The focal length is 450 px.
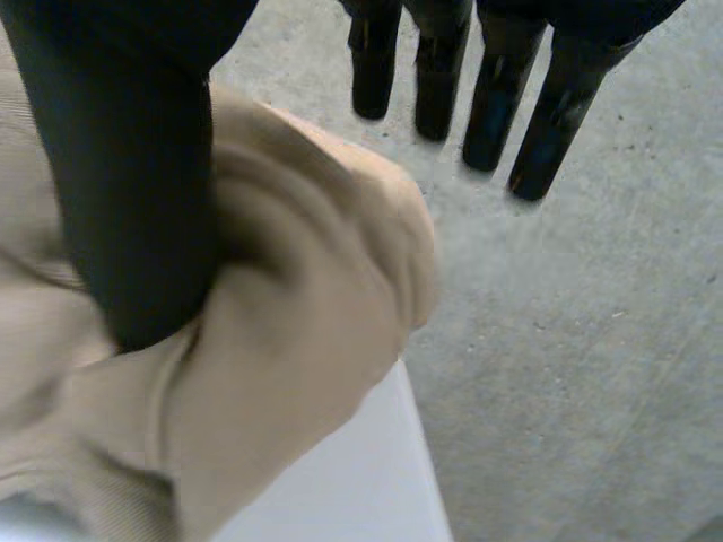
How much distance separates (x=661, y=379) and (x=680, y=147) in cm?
35.4

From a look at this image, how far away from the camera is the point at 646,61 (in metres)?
0.493

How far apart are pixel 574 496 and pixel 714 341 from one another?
1.145 ft

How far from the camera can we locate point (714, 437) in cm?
72.6

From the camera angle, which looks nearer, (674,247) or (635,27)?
(635,27)

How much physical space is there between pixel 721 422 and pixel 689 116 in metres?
0.511

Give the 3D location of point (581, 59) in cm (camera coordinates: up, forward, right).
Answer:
(5.0, 10.6, 5.4)

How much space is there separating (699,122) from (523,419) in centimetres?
46.7

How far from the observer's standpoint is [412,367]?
640 mm

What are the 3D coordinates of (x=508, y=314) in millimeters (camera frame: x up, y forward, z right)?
(-65, 611, 208)

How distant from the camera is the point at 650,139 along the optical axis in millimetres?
527

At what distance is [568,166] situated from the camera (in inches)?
21.10

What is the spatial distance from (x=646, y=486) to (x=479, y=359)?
43.2 cm

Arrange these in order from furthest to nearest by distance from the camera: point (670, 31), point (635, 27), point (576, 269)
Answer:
point (576, 269), point (670, 31), point (635, 27)

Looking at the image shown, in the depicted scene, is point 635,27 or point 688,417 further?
point 688,417

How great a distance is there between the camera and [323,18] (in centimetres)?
46.1

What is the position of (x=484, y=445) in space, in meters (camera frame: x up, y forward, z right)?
(-0.285, 0.709, 0.203)

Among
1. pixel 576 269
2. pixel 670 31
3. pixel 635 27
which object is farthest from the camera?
pixel 576 269

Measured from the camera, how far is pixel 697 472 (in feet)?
2.493

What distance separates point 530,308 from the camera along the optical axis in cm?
60.9

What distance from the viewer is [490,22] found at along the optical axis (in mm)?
113

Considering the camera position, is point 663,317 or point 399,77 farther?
point 663,317

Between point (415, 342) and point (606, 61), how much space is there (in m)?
0.544
